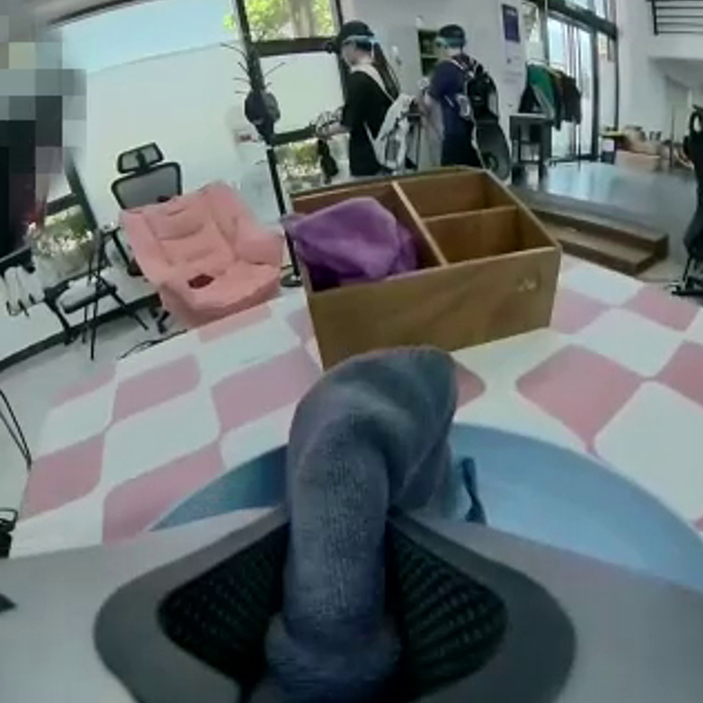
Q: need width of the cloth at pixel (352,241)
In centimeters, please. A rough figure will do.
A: around 5cm
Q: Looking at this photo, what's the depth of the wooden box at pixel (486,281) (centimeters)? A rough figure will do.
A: around 23cm
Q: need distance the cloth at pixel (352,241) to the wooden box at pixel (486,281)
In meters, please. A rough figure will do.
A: around 0.10m
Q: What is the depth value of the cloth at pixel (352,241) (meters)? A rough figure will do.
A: around 0.22m
